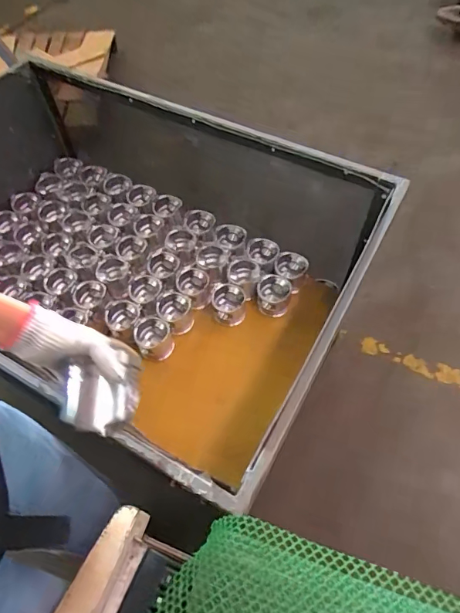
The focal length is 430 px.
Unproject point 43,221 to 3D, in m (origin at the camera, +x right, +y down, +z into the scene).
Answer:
(-0.555, -0.252, 1.289)

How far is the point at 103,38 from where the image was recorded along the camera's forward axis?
2.162 metres

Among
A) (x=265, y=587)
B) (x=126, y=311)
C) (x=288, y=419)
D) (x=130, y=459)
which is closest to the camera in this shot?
(x=265, y=587)

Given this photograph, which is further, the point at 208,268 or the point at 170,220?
the point at 170,220

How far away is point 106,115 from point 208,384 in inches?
53.49

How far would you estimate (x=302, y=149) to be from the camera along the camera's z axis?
3.136 feet

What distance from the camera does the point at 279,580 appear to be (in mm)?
473

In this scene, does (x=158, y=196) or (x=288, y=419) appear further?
(x=158, y=196)

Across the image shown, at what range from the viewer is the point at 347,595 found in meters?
0.466

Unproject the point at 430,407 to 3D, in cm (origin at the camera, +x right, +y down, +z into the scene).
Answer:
(63.3, 31.8, 136.6)

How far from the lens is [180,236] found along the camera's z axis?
1.243 meters

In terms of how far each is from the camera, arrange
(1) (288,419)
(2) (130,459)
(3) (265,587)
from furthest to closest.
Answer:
(2) (130,459) > (1) (288,419) > (3) (265,587)

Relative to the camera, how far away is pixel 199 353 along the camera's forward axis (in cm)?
114.1

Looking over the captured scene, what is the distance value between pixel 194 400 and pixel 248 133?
0.648 metres

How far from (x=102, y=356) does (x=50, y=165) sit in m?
1.098

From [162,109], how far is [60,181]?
47.1 cm

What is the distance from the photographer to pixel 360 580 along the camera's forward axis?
1.557ft

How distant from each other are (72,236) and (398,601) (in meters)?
1.151

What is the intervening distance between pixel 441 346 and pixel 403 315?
17.6 centimetres

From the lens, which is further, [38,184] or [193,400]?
[38,184]

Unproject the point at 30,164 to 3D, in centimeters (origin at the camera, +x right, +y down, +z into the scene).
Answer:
(-60.7, -43.1, 131.6)

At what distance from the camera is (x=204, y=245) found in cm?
123.4

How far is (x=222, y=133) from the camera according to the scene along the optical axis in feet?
3.380
